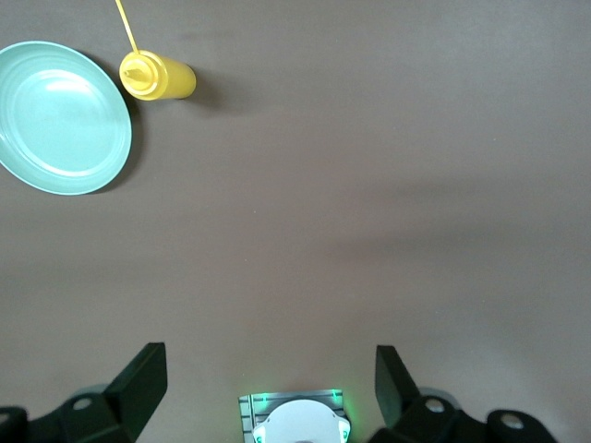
> Give me the depth of pixel [527, 381]. (Unit: cm)
I'd say 69.5 cm.
> Can you tell me whether pixel [114, 307] or pixel [109, 125] is closer to the camera?
Pixel [109, 125] sits closer.
> What's the distance to pixel [77, 239] from the camera position (cm)?
I'd say 55.8 cm.
> If you measured straight from pixel [204, 205] to pixel [109, 125] with a ruler, what would you get (cm)?
Roughly 17.1 cm.
